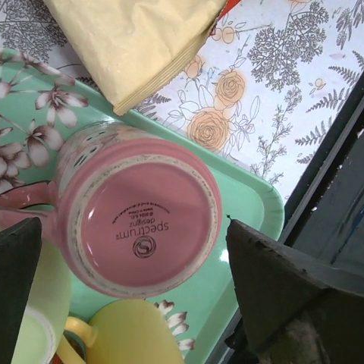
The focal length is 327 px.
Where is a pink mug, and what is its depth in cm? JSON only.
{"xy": [143, 220], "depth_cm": 15.9}
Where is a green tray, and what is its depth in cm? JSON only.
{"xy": [249, 201], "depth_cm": 30.9}
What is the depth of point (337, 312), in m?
0.066
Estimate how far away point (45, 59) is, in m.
0.239
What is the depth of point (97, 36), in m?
0.212
